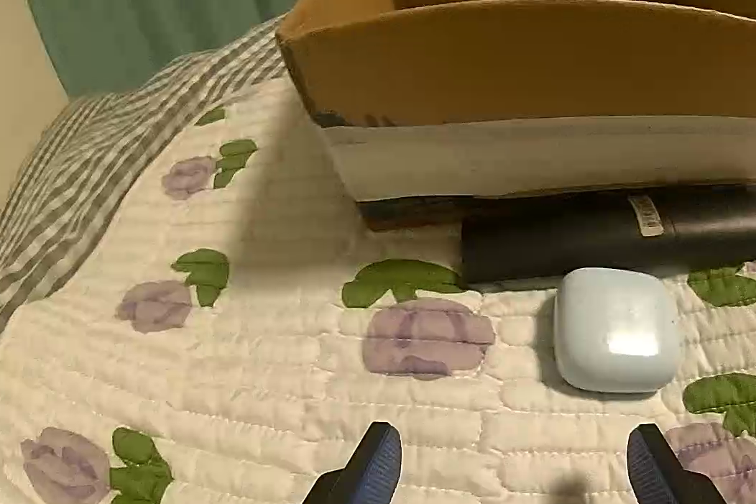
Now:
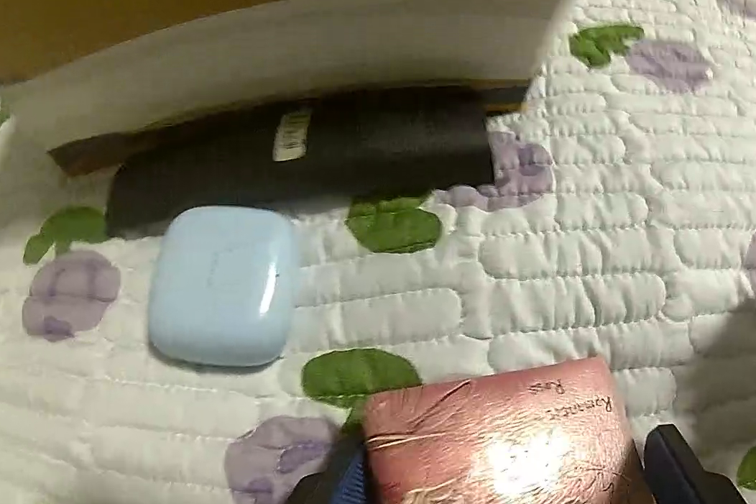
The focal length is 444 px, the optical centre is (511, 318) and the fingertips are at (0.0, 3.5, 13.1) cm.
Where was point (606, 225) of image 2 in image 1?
out of view
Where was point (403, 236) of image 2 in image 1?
[736, 294]
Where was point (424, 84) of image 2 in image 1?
[712, 183]
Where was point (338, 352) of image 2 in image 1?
[708, 378]
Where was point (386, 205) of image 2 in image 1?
[714, 273]
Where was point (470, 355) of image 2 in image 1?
out of view
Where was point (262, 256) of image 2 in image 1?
[650, 308]
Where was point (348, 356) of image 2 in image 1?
[717, 379]
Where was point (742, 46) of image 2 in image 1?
out of view
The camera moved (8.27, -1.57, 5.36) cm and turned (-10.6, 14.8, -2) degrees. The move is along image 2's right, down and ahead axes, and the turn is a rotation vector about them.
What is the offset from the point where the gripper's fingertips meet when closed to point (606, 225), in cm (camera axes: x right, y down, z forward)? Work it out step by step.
Same point in image 1: out of view, so can't triangulate
Depth by eye ≈ 13.7 cm
Right of the camera = (x − centre x) × depth / focal length = (606 − 511) × 13.7 / 444 = 2.9 cm
Down from the camera = (y − centre y) × depth / focal length = (225 − 318) × 13.7 / 444 = -2.9 cm
Offset = (right, down, depth) − fingertips = (2.9, -2.9, 13.7) − (0.0, 3.5, 13.1) = (2.9, -6.4, 0.6) cm
Between the fingers? no
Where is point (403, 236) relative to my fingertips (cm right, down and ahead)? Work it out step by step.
Same point in image 1: (736, 294)
Lens distortion: too large to triangulate
Depth by eye ≈ 13.3 cm
Right of the camera ≈ -3.4 cm
Down from the camera ≈ -2.6 cm
Offset = (right, down, depth) − fingertips = (-3.4, -2.6, 13.3) − (0.0, 3.5, 13.1) = (-3.4, -6.1, 0.2) cm
Between the fingers? no
